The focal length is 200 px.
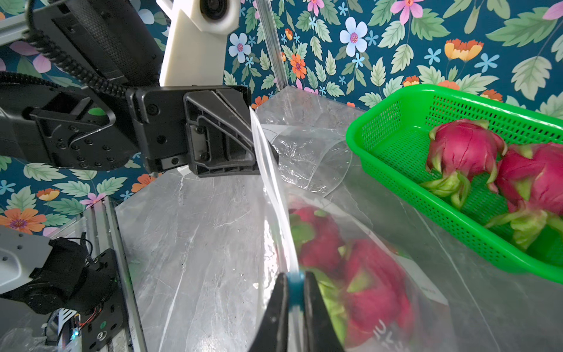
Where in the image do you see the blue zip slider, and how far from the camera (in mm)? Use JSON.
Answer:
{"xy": [295, 287], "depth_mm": 86}

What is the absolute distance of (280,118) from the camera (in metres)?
0.666

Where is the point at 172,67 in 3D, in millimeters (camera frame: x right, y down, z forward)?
(-85, -71, 143)

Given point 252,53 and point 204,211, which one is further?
point 252,53

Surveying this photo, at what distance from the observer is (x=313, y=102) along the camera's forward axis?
69.9cm

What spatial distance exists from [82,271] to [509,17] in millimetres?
857

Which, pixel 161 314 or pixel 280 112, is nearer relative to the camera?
pixel 161 314

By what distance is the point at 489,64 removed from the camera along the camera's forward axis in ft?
1.226

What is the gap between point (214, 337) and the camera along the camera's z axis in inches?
12.91

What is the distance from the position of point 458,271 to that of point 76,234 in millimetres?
890

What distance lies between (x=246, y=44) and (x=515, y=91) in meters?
0.729

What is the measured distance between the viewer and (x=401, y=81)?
1.676 ft

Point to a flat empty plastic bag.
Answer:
[304, 152]

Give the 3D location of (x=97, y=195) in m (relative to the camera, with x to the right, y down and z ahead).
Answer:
(-0.597, 0.069, 0.608)

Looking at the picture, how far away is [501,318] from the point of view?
0.886 feet

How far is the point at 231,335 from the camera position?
12.77 inches

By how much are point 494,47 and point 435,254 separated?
0.363 meters

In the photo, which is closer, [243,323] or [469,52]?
[243,323]

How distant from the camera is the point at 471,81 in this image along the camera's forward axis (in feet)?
1.337
